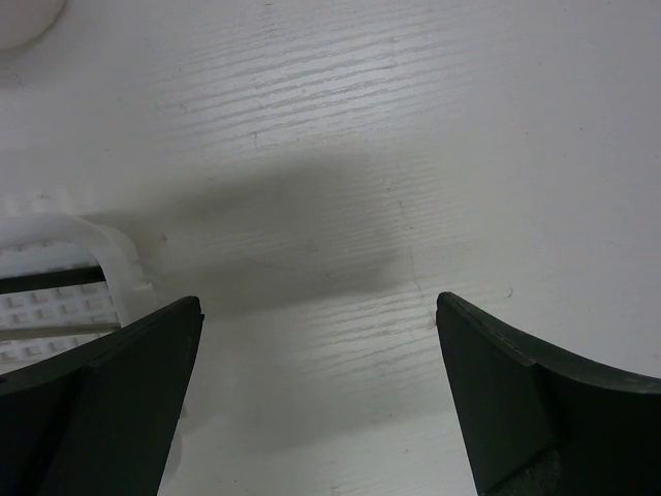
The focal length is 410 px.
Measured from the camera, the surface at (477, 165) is 6.8 inches away.
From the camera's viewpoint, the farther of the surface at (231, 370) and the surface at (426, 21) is the surface at (231, 370).
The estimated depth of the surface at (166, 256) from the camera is 6.5 inches.
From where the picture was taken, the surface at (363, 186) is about 6.6 inches away.
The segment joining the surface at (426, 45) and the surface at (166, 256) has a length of 5.2 inches.
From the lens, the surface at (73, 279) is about 6.2 inches away.
